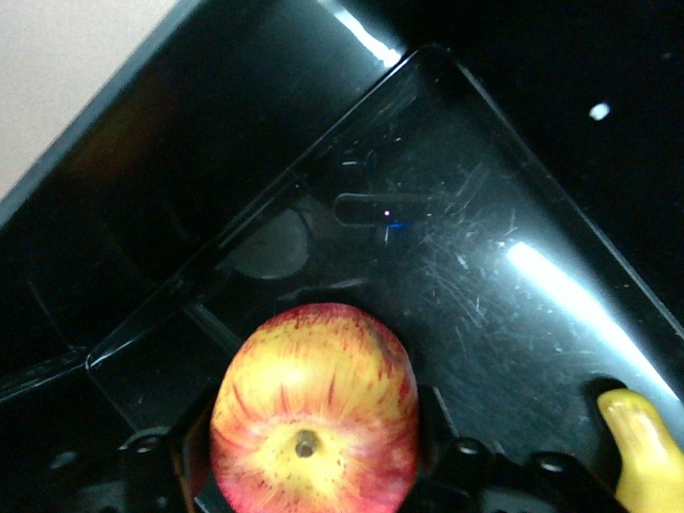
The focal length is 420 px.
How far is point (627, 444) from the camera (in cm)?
15.6
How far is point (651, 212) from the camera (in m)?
0.123
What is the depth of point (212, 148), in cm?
11.4
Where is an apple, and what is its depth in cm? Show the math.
Location: (312, 410)
Endpoints: (214, 408), (418, 408)
Span in pixels = 418 − 214 = 204 px
Physical span ≈ 6.4 cm
Distance from the camera = focal length × physical span ÷ span in pixels = 420 × 6.4 ÷ 204 = 13.2 cm
